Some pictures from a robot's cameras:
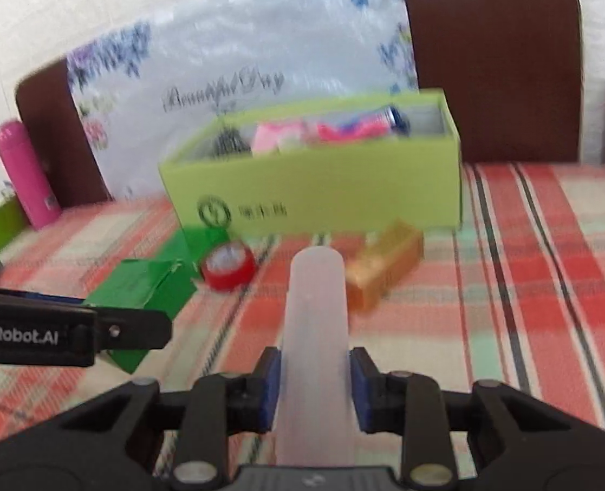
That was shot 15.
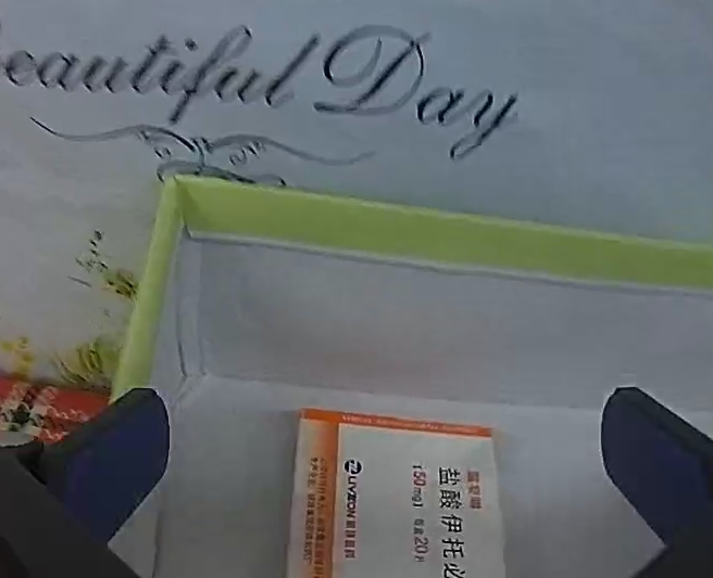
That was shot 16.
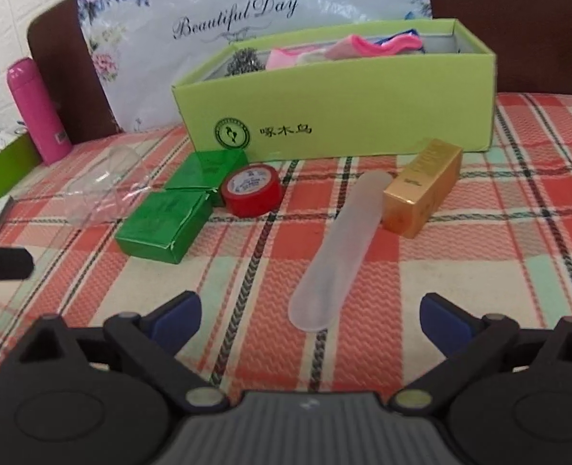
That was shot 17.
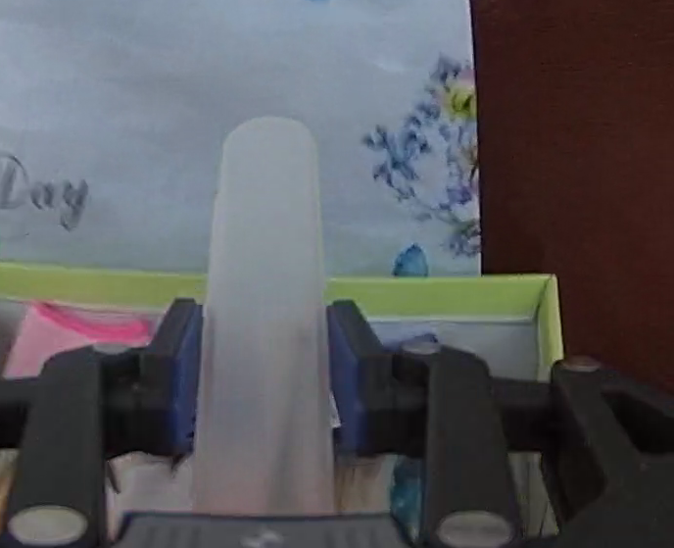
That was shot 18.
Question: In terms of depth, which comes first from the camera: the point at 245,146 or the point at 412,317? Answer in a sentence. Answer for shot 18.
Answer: Of the point at 245,146 and the point at 412,317, the shallower in depth is the point at 245,146.

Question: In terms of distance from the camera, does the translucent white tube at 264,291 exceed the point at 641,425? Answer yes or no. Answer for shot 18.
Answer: Yes.

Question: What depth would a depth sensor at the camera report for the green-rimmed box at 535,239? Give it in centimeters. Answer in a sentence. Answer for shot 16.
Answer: From the lens, the green-rimmed box at 535,239 is about 24 centimetres away.

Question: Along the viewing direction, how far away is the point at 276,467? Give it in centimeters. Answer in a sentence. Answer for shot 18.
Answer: The point at 276,467 sits 12 centimetres from the camera.

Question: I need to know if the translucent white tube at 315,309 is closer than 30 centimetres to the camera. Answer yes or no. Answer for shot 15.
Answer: Yes.

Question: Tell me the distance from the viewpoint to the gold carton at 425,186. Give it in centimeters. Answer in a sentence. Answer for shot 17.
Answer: The gold carton at 425,186 is at a depth of 21 centimetres.

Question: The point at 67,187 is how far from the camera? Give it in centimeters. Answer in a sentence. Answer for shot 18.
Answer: The depth of the point at 67,187 is 28 centimetres.

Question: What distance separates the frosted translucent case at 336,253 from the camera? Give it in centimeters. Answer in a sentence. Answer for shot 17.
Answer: The distance from the camera to the frosted translucent case at 336,253 is 21 centimetres.

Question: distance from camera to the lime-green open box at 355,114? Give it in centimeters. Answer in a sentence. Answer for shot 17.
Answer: Looking through the camera, the lime-green open box at 355,114 is about 27 centimetres away.

